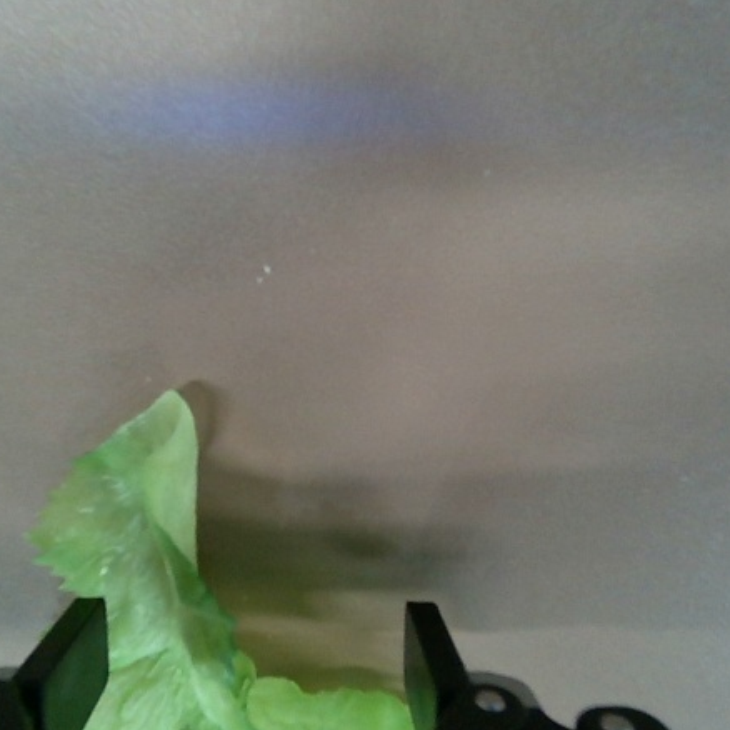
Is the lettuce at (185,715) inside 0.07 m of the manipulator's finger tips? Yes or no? Yes
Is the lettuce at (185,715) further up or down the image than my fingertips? Down
